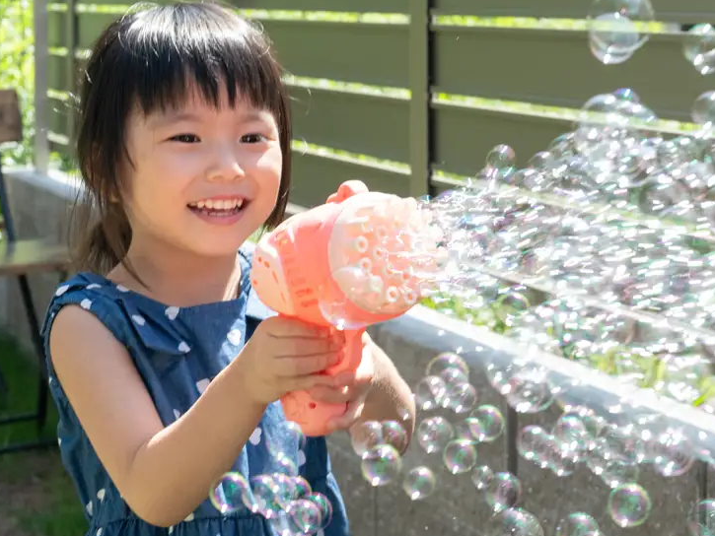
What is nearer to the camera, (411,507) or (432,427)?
(432,427)

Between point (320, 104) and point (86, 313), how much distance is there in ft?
9.23

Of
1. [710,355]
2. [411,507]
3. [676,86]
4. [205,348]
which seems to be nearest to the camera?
[205,348]

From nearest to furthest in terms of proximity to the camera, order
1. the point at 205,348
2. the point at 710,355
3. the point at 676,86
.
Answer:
the point at 205,348 < the point at 710,355 < the point at 676,86

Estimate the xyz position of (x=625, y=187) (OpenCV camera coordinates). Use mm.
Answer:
(443, -132, 2518)

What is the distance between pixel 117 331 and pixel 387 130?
2.38 meters

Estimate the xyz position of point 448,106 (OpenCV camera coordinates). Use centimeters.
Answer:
(23, -42, 396)

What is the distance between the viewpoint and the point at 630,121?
2951 mm

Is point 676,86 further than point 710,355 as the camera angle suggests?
Yes

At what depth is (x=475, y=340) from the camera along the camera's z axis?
3637mm

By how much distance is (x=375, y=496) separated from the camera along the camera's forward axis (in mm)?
3903

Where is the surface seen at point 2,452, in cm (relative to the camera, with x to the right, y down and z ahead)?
(-132, 69, 588)

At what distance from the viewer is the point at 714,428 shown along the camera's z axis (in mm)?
2710

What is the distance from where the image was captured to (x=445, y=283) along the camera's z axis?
187 cm

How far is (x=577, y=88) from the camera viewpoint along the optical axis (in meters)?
3.37

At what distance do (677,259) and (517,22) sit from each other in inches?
59.1

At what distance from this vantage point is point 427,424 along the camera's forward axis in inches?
98.0

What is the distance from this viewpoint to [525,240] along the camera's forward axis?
7.50 ft

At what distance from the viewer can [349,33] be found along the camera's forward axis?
14.9 feet

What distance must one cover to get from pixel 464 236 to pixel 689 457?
0.61 m

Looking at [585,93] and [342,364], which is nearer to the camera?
[342,364]

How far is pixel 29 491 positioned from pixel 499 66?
2764 mm

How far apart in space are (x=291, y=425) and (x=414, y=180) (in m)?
1.91
